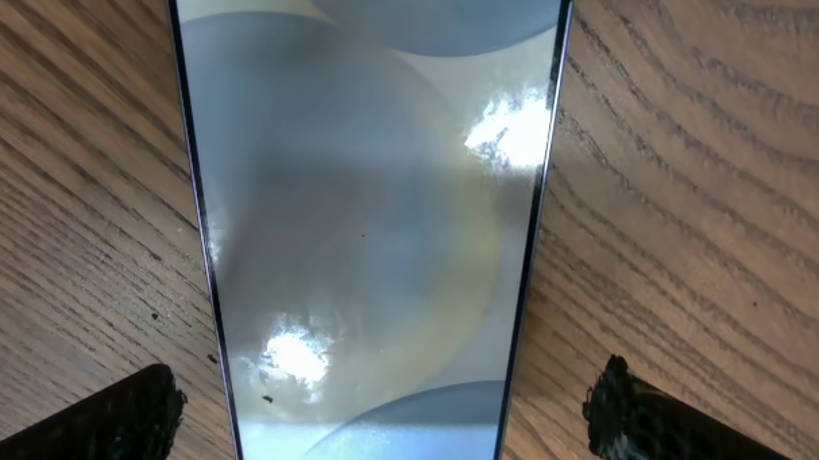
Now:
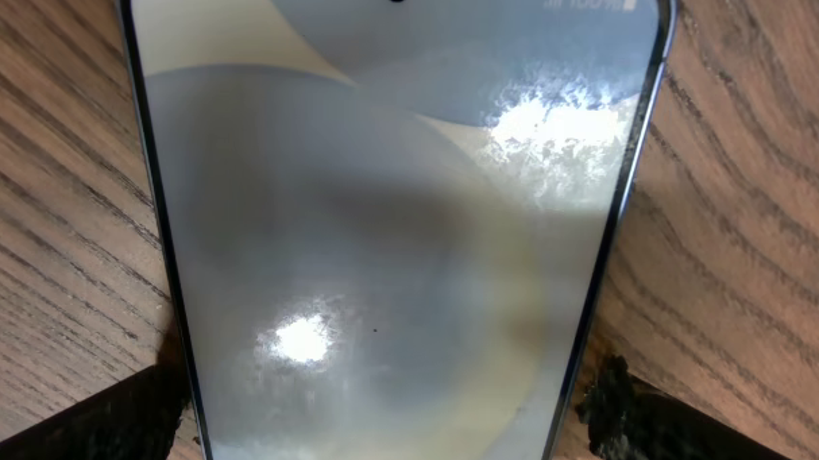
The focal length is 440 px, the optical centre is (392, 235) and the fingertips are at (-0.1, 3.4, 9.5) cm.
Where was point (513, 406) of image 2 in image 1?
[478, 307]
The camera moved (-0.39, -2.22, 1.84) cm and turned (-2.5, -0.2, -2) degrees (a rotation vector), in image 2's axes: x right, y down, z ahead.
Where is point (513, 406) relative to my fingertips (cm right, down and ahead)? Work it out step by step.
Same point in image 1: (478, 307)
Lens distortion: small
Without the rotation = (478, 307) rotated by (2.5, 0.2, 2) degrees = (477, 290)
Parallax in y = 290 - 406 = -116 px
Pixels from centre = 290 - 235 = 55 px
Depth = (focal length × move down - pixels from centre × move ahead) / parallax = (440 × (-2.22) - 55 × 1.84) / (-116) = (-976.8 - 101.2) / (-116) = -1078 / (-116) = 9.3 cm
Right of the camera = (x - centre x) × depth / focal length = (513 - 392) × 9.3 / 440 = 2.6 cm
Down from the camera = (y - centre y) × depth / focal length = (406 - 235) × 9.3 / 440 = 3.6 cm
From the fingertips = (right, down, depth) - fingertips = (2.6, 3.6, 9.3) - (-0.1, 3.4, 9.5) = (2.7, 0.2, -0.2) cm
Between the fingers? maybe
